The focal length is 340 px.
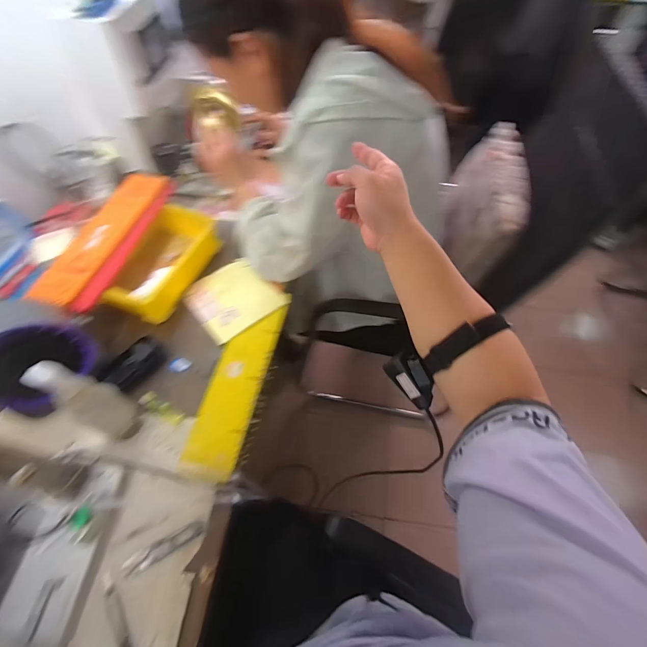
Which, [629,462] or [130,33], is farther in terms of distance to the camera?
[629,462]

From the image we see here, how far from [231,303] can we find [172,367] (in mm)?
160

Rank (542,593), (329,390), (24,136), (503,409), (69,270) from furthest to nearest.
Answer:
(329,390) > (24,136) > (69,270) > (503,409) > (542,593)

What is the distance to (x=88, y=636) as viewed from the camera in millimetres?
401

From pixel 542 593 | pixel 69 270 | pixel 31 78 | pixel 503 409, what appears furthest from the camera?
pixel 31 78

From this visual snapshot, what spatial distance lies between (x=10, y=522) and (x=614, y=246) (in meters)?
2.158

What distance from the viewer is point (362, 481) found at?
106.3cm

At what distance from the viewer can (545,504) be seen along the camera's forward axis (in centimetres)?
22.8

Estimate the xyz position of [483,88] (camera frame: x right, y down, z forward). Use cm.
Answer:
(70.7, -103.9, 148.5)

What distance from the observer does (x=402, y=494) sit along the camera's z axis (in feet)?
3.471

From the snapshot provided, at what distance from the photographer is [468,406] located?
359 millimetres

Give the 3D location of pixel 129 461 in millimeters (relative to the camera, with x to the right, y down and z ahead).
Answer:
(-291, 207, 503)

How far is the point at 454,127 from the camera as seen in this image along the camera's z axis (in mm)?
1541

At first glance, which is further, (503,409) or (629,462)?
(629,462)

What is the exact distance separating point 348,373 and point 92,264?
838mm

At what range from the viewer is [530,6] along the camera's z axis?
46.95 inches

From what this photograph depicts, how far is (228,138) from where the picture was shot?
0.704m

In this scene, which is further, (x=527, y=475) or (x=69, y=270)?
(x=69, y=270)

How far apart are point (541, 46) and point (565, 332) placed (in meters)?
1.199

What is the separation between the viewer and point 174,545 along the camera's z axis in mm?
452

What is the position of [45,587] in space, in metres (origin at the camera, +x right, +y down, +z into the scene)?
(-0.335, 0.318, 0.403)

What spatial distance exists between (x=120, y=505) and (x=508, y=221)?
805 mm

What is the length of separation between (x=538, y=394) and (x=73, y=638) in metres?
0.599
